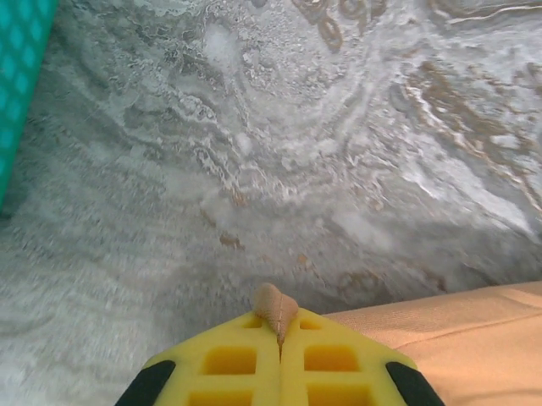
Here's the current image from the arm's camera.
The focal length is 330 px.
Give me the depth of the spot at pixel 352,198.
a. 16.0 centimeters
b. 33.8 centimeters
a
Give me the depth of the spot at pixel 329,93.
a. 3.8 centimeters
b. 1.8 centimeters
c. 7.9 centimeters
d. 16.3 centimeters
d
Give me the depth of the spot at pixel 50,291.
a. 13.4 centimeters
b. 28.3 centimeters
a
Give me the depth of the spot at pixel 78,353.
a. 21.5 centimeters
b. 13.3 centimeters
b
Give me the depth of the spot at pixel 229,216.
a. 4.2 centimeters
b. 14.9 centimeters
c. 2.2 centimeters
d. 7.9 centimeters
b
